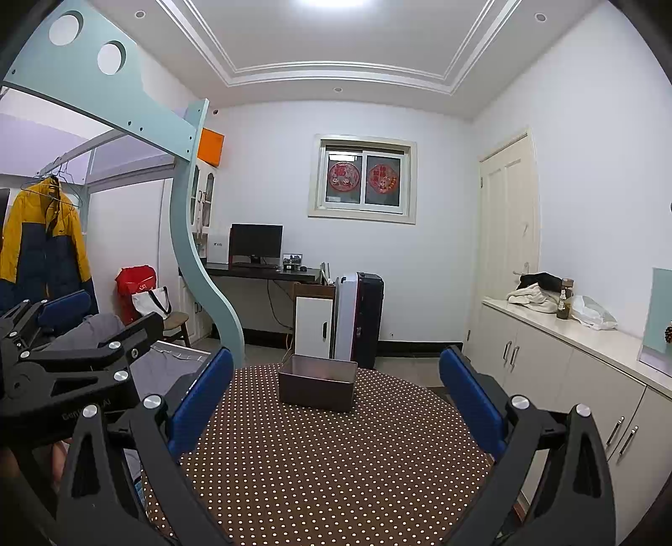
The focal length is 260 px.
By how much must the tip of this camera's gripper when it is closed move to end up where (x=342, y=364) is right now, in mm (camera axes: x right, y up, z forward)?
(13, -149, 391)

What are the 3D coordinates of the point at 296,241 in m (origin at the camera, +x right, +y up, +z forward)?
(-0.368, 0.314, 2.402)

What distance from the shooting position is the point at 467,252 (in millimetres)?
2345

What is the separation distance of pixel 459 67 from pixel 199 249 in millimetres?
2888

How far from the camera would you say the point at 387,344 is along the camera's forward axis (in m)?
2.451

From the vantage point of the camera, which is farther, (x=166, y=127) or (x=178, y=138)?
(x=178, y=138)

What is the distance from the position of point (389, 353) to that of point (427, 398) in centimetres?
204.2

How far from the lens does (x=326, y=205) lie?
2463 millimetres

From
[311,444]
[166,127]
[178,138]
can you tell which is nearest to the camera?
[311,444]

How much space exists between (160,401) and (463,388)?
0.376 ft

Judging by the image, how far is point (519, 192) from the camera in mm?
1552

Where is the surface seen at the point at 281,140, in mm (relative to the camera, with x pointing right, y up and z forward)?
(-540, 1347, 2317)

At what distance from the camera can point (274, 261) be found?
7.719 feet

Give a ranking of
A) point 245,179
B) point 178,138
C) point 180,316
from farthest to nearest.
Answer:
point 245,179 → point 180,316 → point 178,138

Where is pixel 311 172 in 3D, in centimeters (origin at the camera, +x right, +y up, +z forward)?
(-23.2, 97.4, 234.9)

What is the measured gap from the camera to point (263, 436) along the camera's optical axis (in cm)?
34.7

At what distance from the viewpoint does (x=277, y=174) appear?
2.352 metres

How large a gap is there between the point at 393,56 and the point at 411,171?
1.139 m

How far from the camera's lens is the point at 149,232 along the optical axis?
1733mm

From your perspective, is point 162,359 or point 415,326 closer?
point 162,359

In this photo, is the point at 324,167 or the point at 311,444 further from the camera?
the point at 324,167

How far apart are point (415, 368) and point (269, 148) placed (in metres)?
2.505

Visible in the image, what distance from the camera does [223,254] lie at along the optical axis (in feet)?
7.754

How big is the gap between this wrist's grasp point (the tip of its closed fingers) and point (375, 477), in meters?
0.283

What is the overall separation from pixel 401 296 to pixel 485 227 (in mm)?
1058

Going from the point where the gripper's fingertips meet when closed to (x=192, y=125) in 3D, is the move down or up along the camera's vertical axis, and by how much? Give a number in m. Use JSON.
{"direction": "up", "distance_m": 0.688}

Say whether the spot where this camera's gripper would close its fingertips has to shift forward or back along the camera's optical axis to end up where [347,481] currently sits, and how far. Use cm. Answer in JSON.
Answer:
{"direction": "forward", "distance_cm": 13.5}
